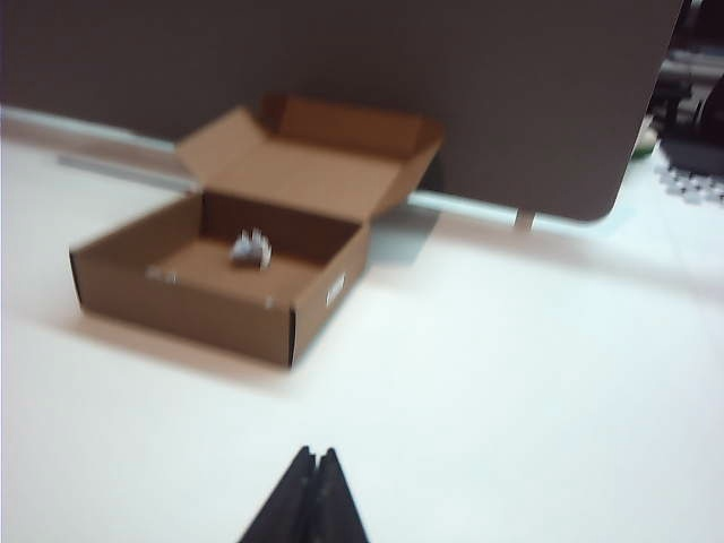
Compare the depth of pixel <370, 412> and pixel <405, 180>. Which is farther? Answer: Pixel <405, 180>.
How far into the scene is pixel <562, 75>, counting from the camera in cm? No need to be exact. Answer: Approximately 62 centimeters.
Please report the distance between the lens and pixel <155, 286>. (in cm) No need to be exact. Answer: Approximately 41 centimeters.
